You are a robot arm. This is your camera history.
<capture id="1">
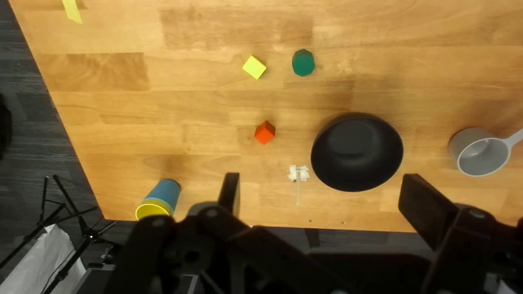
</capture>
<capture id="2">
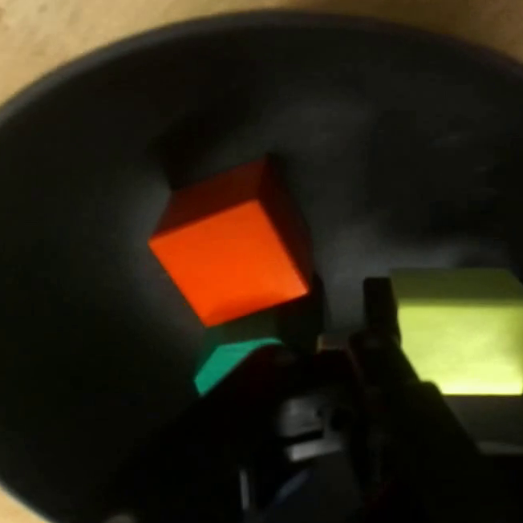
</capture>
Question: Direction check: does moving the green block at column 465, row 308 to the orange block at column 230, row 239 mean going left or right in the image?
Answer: left

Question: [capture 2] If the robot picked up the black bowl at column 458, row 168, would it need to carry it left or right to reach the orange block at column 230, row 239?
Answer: left

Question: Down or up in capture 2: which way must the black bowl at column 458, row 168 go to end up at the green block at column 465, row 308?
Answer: down

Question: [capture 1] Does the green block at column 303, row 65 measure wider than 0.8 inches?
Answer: yes

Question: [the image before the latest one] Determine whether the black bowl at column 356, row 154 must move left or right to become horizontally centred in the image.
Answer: left

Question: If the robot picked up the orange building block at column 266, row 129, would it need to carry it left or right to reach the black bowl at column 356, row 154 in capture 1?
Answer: right

